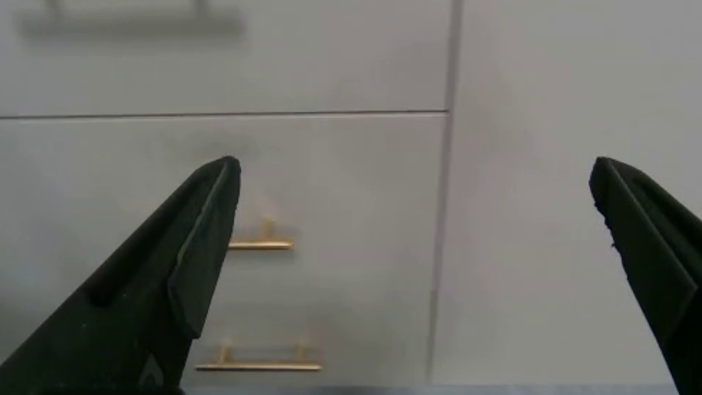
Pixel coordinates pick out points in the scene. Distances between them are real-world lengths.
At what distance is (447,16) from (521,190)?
162 mm

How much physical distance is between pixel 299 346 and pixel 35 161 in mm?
340

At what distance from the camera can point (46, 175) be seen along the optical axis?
1.232ft

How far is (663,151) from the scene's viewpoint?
332 millimetres

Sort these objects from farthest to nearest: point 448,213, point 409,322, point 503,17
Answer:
point 409,322
point 448,213
point 503,17

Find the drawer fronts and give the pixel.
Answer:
[185, 168]

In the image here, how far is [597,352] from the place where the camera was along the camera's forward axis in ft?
1.882

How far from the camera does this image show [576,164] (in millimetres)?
344

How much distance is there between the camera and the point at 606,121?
1.033 feet

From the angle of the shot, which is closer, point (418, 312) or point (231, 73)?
point (231, 73)

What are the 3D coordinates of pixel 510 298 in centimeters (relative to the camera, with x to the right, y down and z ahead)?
(16.5, 10.4, 48.0)

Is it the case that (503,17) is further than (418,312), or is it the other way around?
(418,312)

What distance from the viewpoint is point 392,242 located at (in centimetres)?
41.7

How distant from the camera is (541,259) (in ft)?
1.413

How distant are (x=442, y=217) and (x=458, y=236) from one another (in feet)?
0.098

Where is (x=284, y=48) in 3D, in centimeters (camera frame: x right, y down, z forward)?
(-4.0, -9.1, 28.7)

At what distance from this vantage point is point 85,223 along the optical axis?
0.415 metres

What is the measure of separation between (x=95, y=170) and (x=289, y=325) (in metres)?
0.264
